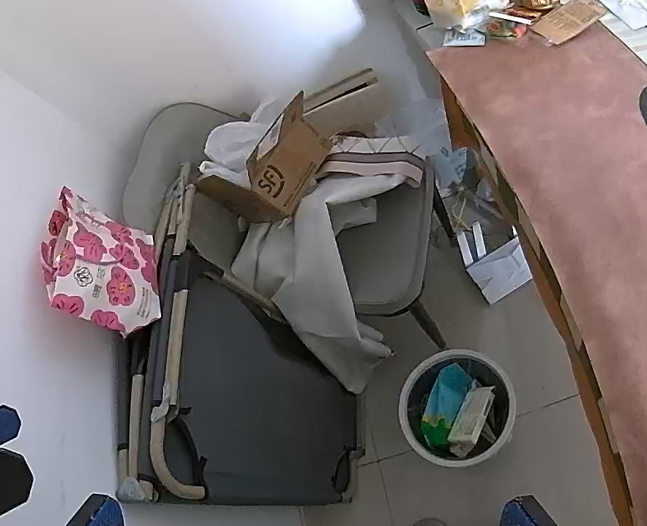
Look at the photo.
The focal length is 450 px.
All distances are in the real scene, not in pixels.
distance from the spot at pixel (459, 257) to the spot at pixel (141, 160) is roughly 90.9cm
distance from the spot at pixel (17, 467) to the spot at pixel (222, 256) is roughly 82.4cm
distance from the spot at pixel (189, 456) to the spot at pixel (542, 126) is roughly 73.4cm
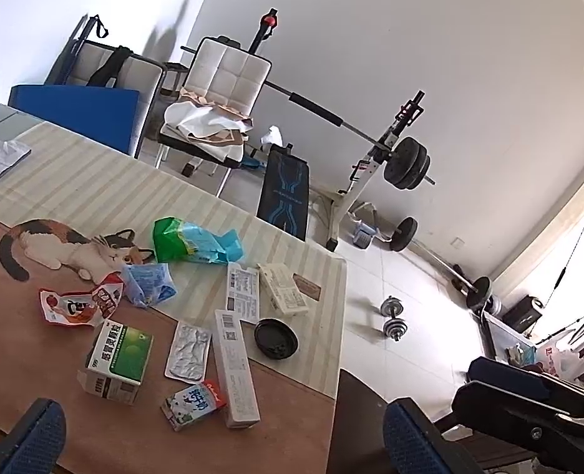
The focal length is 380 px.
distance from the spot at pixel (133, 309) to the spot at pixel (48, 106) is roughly 87.3cm
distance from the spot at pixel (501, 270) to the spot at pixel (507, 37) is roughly 186.5cm
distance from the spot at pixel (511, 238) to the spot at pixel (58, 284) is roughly 315.9cm
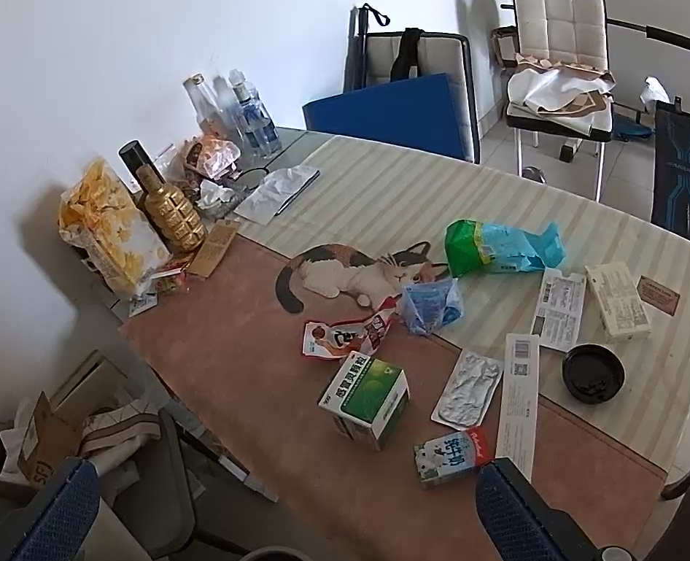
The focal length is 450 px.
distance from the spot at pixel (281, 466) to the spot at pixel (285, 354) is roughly 18.2cm
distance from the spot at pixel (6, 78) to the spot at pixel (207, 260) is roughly 61.3cm
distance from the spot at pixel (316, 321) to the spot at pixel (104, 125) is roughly 68.7cm
